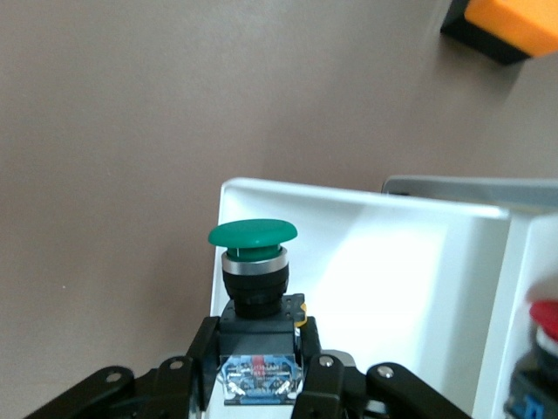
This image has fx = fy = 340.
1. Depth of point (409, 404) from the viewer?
9.3 centimeters.
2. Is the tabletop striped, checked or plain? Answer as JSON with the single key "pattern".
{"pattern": "plain"}
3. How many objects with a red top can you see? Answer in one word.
One
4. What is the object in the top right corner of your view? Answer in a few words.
an orange and black block-like object
